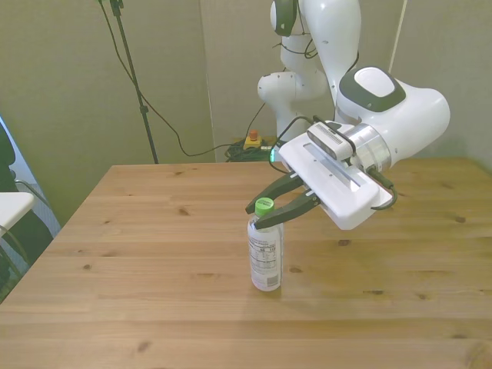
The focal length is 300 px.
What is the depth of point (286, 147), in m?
0.532
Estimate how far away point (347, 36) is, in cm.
60.4
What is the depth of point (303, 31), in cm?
77.2
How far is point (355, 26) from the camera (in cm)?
59.6
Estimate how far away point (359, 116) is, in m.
0.483
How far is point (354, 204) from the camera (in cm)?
39.7
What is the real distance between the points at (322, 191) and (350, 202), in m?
0.044
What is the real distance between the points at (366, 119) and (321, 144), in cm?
7.7
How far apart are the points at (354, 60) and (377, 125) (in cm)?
25.5
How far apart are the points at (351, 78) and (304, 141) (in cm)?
12.4
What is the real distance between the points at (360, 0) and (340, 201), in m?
0.441
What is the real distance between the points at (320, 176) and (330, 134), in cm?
7.9
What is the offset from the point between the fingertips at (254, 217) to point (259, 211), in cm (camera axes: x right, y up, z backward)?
0.9, 0.8, -1.7
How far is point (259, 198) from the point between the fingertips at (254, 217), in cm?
3.1
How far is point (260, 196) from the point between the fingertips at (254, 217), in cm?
3.6
